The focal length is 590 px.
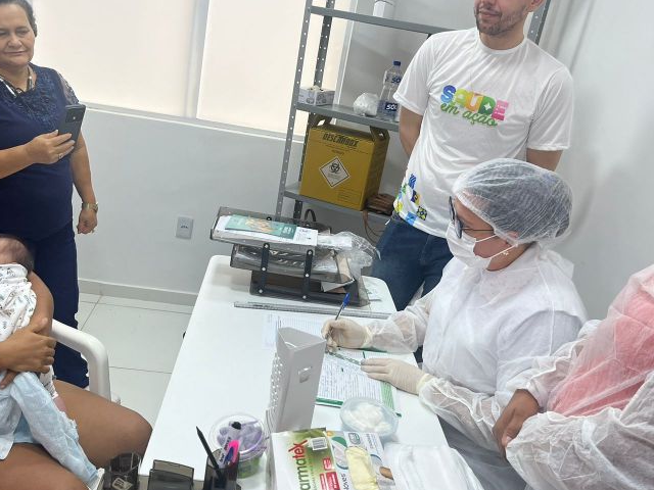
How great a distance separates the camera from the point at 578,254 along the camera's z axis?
1.94 meters

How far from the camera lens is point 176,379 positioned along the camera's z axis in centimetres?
126

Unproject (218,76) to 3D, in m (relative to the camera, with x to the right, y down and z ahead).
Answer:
(-0.55, -0.85, 2.95)

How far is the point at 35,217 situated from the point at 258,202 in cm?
130

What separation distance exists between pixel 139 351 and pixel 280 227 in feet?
4.00

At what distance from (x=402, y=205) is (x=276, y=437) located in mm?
1301

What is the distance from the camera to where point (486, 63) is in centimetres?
198

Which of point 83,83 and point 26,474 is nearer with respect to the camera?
point 26,474

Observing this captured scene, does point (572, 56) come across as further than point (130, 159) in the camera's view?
No

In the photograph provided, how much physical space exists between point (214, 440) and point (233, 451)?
11 cm

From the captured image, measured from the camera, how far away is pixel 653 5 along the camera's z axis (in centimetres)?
174

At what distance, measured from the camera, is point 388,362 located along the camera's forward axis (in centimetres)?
142

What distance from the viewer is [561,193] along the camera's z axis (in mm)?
1339

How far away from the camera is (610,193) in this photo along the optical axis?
5.94ft

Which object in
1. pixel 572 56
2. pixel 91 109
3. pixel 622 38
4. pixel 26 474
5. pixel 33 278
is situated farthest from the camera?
pixel 91 109

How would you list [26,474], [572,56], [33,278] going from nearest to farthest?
[26,474] → [33,278] → [572,56]

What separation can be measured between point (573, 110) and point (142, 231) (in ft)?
6.91

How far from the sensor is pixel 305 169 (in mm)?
2712

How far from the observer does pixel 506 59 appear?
6.48 ft

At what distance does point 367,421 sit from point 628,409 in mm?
502

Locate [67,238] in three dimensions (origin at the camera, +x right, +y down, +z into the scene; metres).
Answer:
(-0.90, -0.02, 2.02)

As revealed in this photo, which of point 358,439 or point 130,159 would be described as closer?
point 358,439

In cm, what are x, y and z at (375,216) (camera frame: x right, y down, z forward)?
(22, -13, 269)
